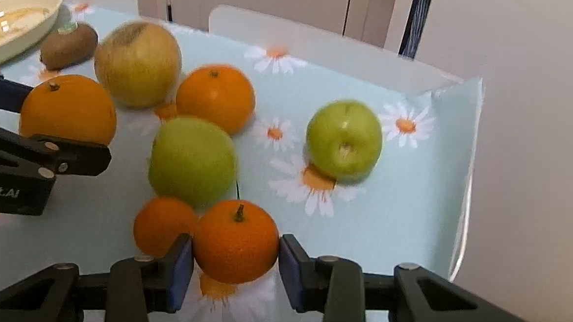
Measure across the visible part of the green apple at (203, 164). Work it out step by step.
True size: about 5.1 cm
Opposite edges: (152, 148), (235, 175)
Apparent size = sqrt((235 - 152)^2 + (175 - 148)^2) = 87 px
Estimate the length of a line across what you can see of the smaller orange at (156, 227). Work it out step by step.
True size: about 3.5 cm
Opposite edges: (136, 243), (188, 204)
Apparent size = sqrt((188 - 136)^2 + (243 - 204)^2) = 65 px
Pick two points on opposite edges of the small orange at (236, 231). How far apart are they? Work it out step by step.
True size: about 3.3 cm
Opposite edges: (236, 200), (236, 284)
Apparent size = 284 - 200 = 84 px
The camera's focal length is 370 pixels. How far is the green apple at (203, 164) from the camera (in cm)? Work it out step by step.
Distance = focal length * true size / apparent size = 370 * 5.1 / 87 = 21.7 cm
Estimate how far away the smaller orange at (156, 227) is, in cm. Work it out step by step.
Distance = focal length * true size / apparent size = 370 * 3.5 / 65 = 19.9 cm
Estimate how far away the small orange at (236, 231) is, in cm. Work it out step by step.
Distance = focal length * true size / apparent size = 370 * 3.3 / 84 = 14.5 cm
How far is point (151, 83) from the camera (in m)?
0.27
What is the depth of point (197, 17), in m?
1.47
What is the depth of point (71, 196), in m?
0.23
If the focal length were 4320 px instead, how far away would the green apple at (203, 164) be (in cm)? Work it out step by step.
Distance = focal length * true size / apparent size = 4320 * 5.1 / 87 = 253.2 cm
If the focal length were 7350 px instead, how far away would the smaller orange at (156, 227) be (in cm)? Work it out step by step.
Distance = focal length * true size / apparent size = 7350 * 3.5 / 65 = 395.8 cm
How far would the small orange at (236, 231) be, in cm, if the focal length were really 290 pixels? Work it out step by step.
Distance = focal length * true size / apparent size = 290 * 3.3 / 84 = 11.4 cm
